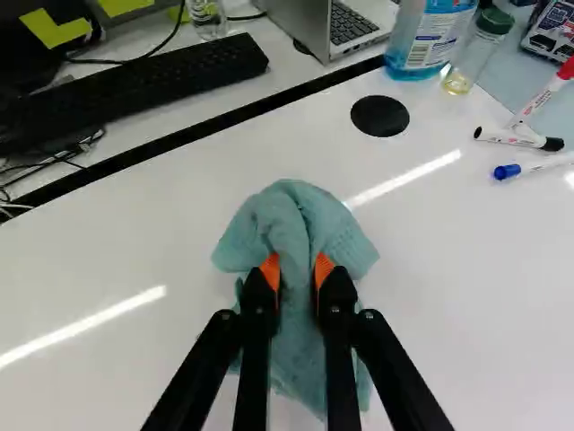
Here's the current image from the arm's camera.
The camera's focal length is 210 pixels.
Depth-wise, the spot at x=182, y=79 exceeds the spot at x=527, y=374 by 6 in.
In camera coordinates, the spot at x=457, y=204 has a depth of 11 in.
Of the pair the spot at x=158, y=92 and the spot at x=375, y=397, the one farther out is the spot at x=158, y=92.
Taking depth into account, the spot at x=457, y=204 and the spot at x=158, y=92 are 18 in apart.
